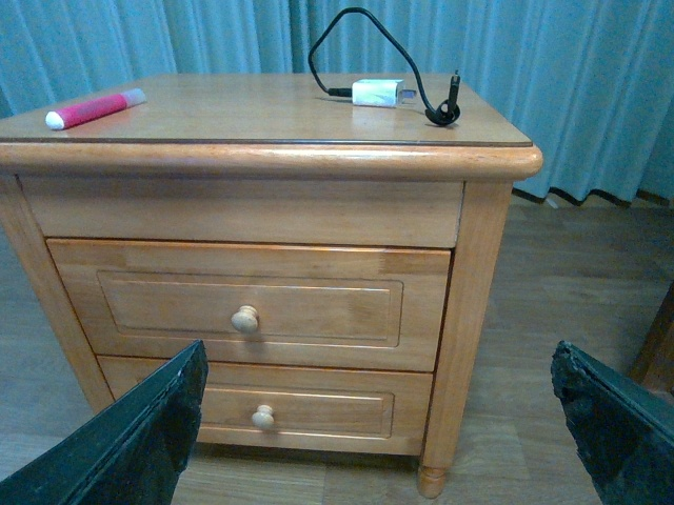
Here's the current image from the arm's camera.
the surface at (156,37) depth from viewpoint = 1188 mm
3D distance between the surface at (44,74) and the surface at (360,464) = 1427 mm
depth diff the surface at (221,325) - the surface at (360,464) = -203 mm
